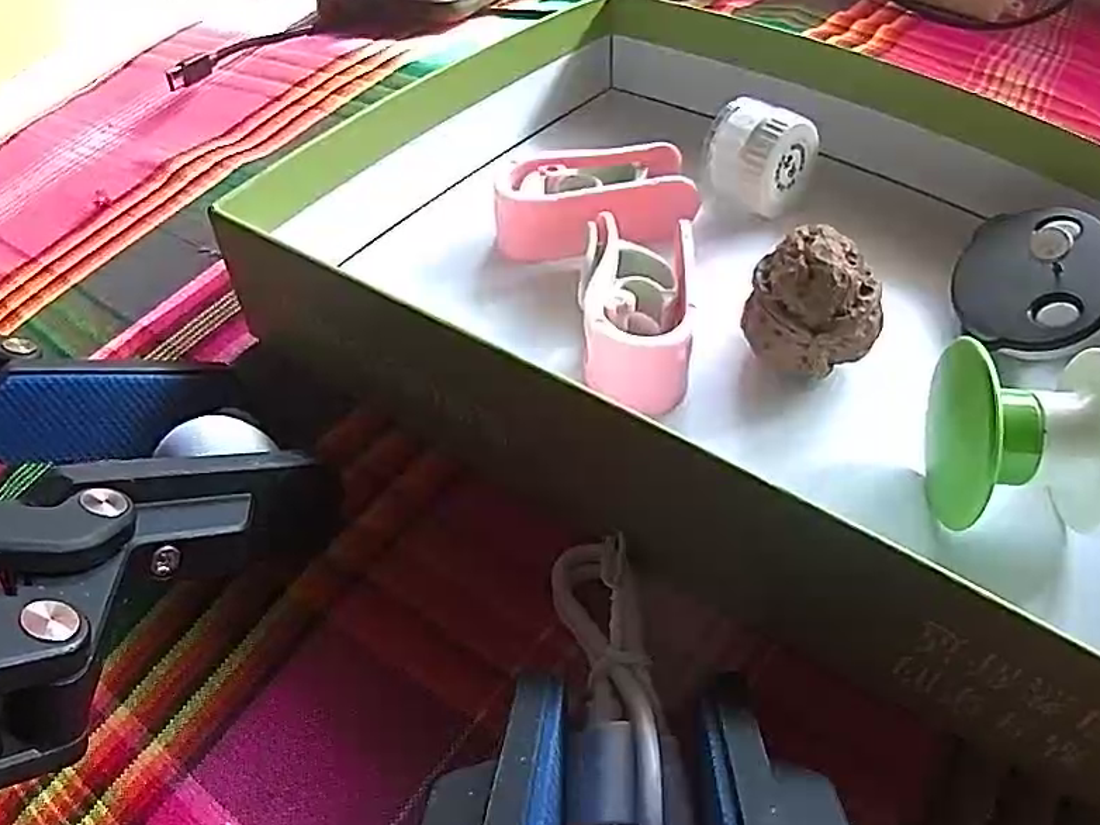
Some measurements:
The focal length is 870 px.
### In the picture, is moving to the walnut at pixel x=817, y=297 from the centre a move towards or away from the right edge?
towards

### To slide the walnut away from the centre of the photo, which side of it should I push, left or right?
left

